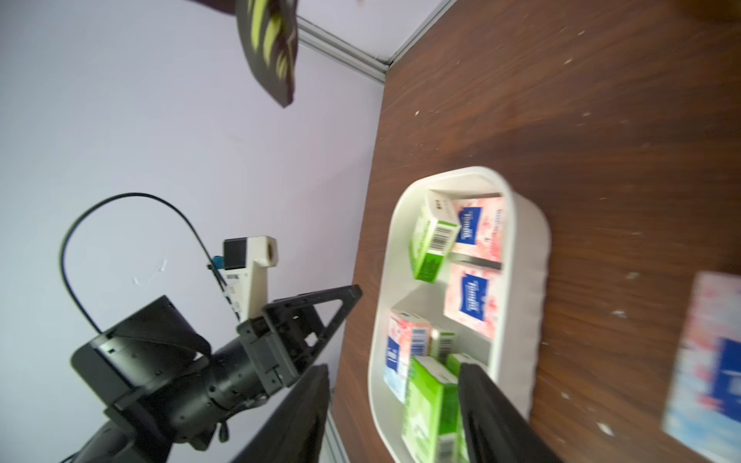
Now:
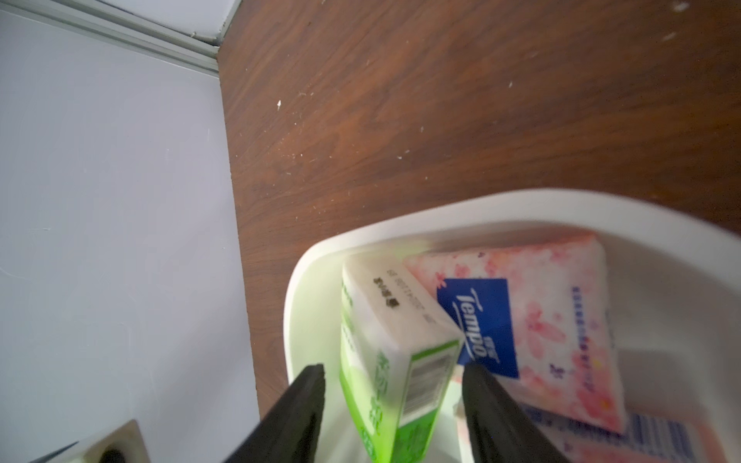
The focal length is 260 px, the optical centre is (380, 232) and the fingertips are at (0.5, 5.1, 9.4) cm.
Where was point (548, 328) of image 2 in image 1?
[488, 224]
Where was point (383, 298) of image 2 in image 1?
[436, 205]
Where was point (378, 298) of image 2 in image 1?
[434, 205]
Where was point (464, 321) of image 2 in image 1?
[464, 223]
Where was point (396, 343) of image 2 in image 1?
[435, 218]
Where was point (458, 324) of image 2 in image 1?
[461, 223]
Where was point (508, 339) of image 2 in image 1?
[476, 229]
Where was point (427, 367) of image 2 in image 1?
[443, 230]
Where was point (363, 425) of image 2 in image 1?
[414, 256]
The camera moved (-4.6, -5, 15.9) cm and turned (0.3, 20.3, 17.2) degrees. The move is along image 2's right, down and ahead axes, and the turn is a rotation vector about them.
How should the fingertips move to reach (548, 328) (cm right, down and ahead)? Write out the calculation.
In image 1: (488, 224)
Lens distortion: small
Corrected for the turn = (488, 224) rotated by (-0.3, -20.3, -17.2) degrees = (385, 210)
Parallax in x = 385 − 548 = -163 px
Pixels from centre = 385 − 380 = 5 px
Depth = (focal length × move right − pixels from centre × move ahead) ÷ parallax = (260 × (-4.6) − 5 × 15.9) ÷ (-163) = (-1196 − 79.5) ÷ (-163) = -1275.5 ÷ (-163) = 7.8 cm
Right of the camera ≈ 5.1 cm
Down from the camera ≈ 2.7 cm
Offset = (right, down, depth) − fingertips = (5.1, 2.7, 7.8) − (0.5, 5.1, 9.4) = (4.6, -2.4, -1.6) cm
Between the fingers? no
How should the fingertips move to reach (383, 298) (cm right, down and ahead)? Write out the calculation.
In image 1: (436, 205)
Lens distortion: small, but non-square pixels can throw off triangulation
Depth ≈ 10.3 cm
Right of the camera ≈ 0.1 cm
Down from the camera ≈ 2.4 cm
Offset = (right, down, depth) − fingertips = (0.1, 2.4, 10.3) − (0.5, 5.1, 9.4) = (-0.4, -2.7, 0.9) cm
Between the fingers? no
